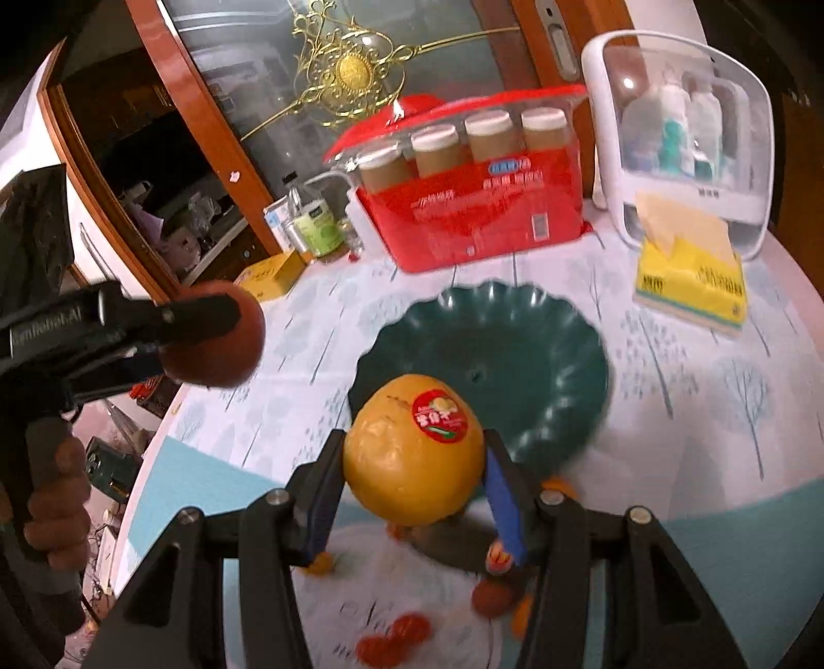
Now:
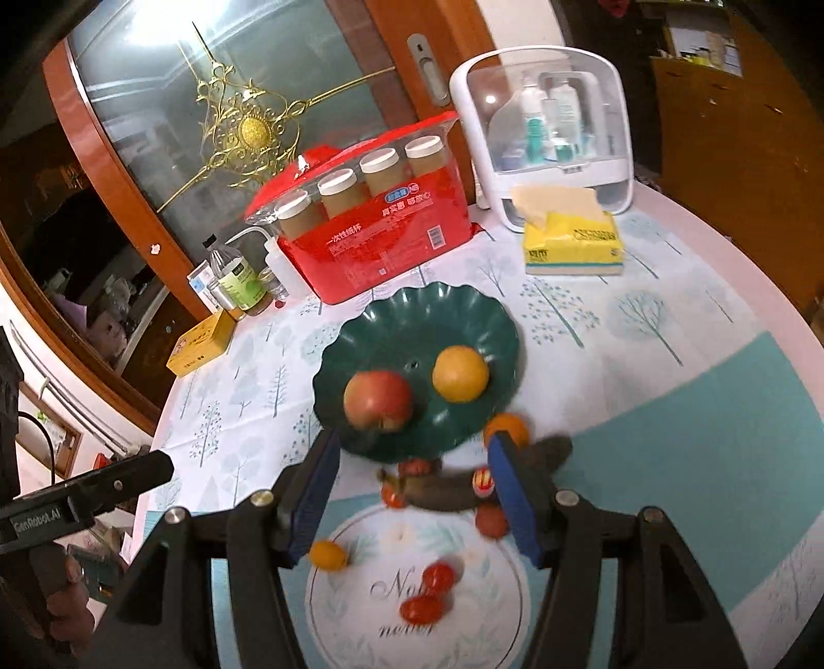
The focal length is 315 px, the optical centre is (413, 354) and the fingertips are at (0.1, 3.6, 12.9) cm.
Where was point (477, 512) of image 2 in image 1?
[480, 581]
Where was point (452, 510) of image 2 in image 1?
[455, 567]
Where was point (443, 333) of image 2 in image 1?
[523, 347]
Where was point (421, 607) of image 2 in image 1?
[381, 649]
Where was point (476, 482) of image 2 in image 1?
[491, 556]
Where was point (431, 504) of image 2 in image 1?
[435, 554]
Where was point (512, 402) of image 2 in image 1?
[578, 463]
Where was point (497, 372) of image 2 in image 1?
[572, 419]
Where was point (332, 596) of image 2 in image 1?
[304, 596]
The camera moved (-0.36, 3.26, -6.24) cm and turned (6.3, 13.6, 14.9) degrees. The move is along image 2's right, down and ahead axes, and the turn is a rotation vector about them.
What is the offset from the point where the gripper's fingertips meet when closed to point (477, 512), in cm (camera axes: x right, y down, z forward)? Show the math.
Match in image 1: (480, 581)
Lens distortion: too large to triangulate
Depth ≈ 21.8 cm
Right of the camera ≈ 5.0 cm
Down from the camera ≈ 12.2 cm
From the fingertips = (right, down, depth) - fingertips = (5.0, 12.2, 21.8) - (0.1, 3.6, 12.9) = (4.9, 8.6, 8.9) cm
Between the fingers? no
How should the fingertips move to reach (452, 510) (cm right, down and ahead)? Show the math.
Match in image 1: (455, 567)
Lens distortion: too large to triangulate
Depth ≈ 22.7 cm
Right of the camera ≈ 3.1 cm
Down from the camera ≈ 12.4 cm
From the fingertips = (right, down, depth) - fingertips = (3.1, 12.4, 22.7) - (0.1, 3.6, 12.9) = (3.0, 8.8, 9.8) cm
Between the fingers? no
